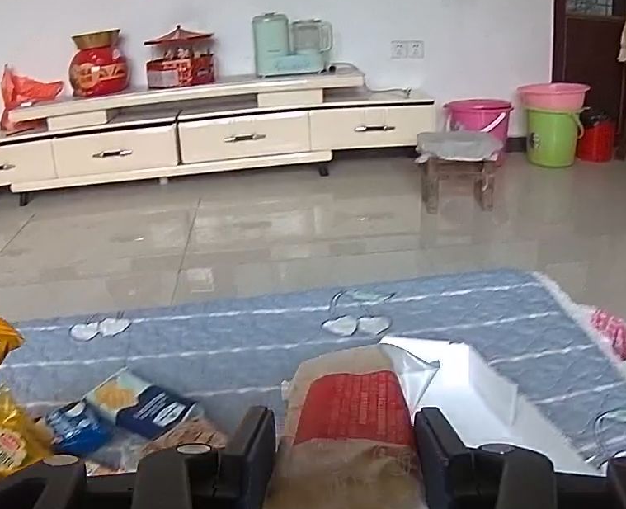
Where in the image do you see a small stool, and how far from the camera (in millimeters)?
(460, 165), 2227 millimeters

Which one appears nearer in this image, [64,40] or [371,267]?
[371,267]

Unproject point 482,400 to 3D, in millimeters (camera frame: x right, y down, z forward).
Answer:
(141, 122, 488)

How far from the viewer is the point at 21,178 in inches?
103.53

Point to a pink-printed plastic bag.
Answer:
(621,341)

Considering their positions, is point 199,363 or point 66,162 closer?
point 199,363

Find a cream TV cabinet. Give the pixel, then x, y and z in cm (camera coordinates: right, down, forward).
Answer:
[180, 139], at (-58.8, -50.7, 263.4)

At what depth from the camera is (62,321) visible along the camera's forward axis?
65.0cm

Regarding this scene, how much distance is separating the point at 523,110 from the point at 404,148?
2.139ft

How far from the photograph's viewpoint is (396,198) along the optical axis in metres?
2.47

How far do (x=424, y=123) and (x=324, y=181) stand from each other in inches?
20.81

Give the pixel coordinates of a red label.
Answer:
(349, 412)

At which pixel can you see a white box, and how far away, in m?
(473, 379), 0.505 m

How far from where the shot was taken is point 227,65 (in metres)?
2.78

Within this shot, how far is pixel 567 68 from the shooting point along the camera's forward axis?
2842 millimetres

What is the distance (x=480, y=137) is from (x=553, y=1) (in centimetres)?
118.9

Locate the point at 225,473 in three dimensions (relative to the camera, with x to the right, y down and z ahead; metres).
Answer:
(-0.015, 0.036, 0.097)

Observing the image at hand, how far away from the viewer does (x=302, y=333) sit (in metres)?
0.61

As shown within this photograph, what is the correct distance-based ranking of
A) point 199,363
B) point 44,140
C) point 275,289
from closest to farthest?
1. point 199,363
2. point 275,289
3. point 44,140

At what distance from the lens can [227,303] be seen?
668 mm

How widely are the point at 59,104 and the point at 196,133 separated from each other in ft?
2.18

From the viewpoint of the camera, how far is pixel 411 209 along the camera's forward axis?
2.36 metres
